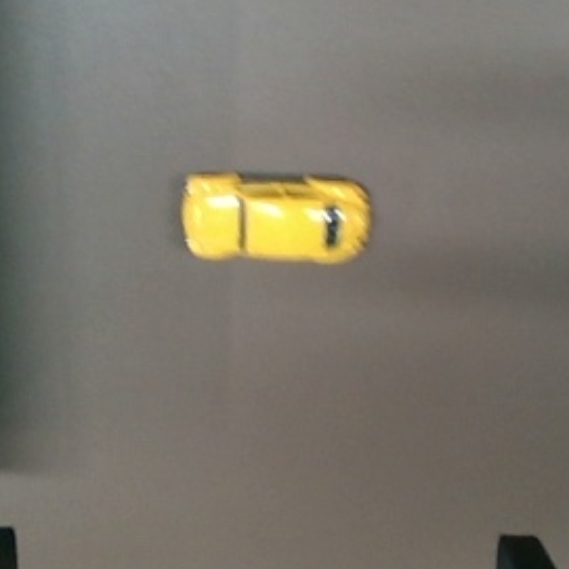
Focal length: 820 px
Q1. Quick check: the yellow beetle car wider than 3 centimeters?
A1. Yep.

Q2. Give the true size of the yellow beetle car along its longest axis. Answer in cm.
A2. ~10.6 centimeters.

